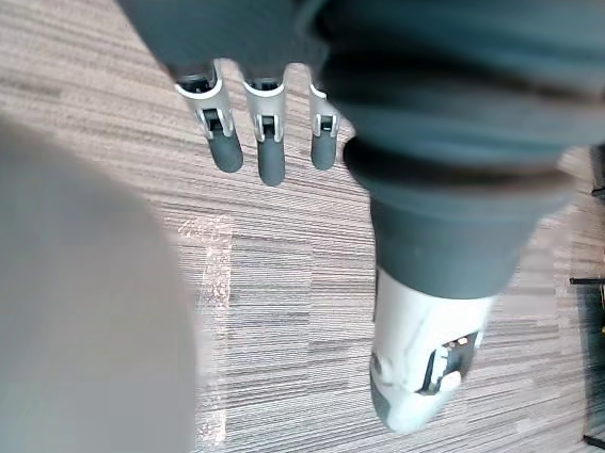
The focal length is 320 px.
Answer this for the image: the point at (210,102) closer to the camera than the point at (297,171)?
Yep.
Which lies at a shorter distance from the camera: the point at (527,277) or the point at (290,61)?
Closer: the point at (290,61)
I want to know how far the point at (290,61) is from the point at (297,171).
Straight line: 61.5cm.
